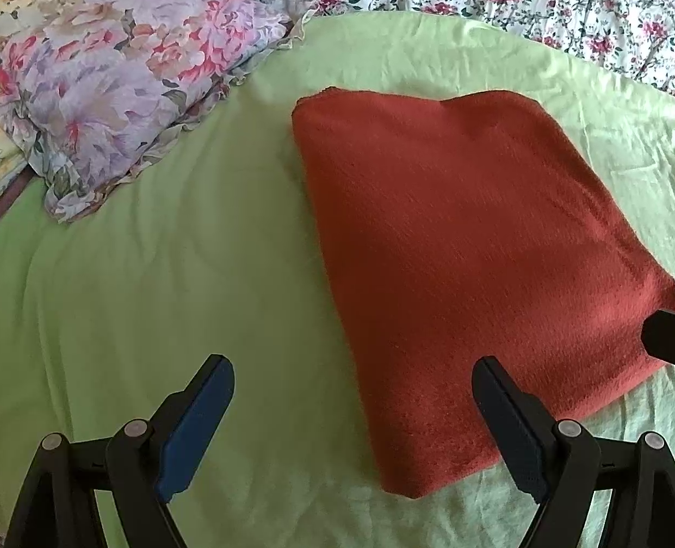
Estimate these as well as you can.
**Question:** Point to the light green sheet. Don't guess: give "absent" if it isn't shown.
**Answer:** (169, 238)

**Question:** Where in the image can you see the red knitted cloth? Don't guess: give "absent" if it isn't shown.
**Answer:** (462, 249)

